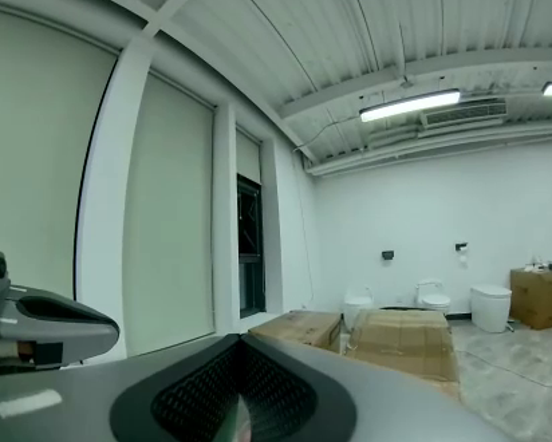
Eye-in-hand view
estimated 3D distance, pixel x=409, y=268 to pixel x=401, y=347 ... 225 cm
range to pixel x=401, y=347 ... 83 cm
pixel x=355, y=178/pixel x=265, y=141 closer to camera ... pixel x=265, y=141
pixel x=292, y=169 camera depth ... 282 cm
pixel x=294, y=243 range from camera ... 247 cm
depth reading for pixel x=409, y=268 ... 267 cm
